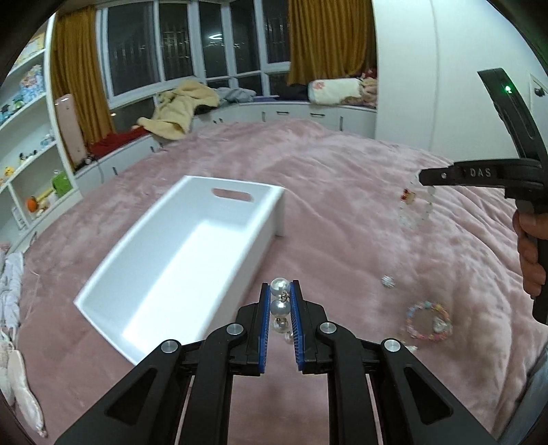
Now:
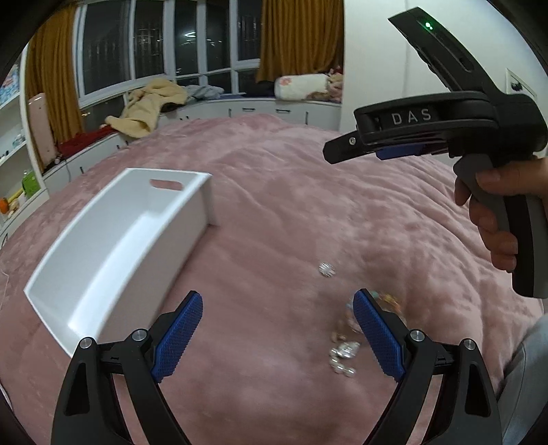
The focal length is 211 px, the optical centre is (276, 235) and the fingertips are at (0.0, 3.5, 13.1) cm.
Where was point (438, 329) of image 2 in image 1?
[476, 335]
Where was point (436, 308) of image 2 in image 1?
[475, 316]
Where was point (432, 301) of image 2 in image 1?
[472, 310]
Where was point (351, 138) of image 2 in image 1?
[443, 173]
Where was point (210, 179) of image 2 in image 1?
[284, 192]
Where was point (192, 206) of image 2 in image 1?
[268, 220]
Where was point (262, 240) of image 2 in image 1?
[329, 252]
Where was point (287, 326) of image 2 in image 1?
[358, 332]
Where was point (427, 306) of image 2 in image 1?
[468, 315]
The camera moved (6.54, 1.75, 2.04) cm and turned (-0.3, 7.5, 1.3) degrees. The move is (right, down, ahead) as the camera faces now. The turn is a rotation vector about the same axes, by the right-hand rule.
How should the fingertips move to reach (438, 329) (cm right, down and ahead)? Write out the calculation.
In image 1: (476, 335)
Lens distortion: too large to triangulate
Estimated depth ≈ 19.7 cm
Right of the camera ≈ 21.7 cm
Down from the camera ≈ 12.4 cm
Offset = (right, down, depth) − fingertips = (21.7, 12.4, 19.7) − (0.0, 3.5, 13.1) = (21.7, 8.9, 6.6) cm
Between the fingers? no
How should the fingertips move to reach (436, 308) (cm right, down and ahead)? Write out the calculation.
In image 1: (475, 316)
Lens distortion: too large to triangulate
Estimated depth ≈ 22.0 cm
Right of the camera ≈ 22.6 cm
Down from the camera ≈ 10.2 cm
Offset = (right, down, depth) − fingertips = (22.6, 10.2, 22.0) − (0.0, 3.5, 13.1) = (22.6, 6.7, 8.9) cm
Between the fingers? no
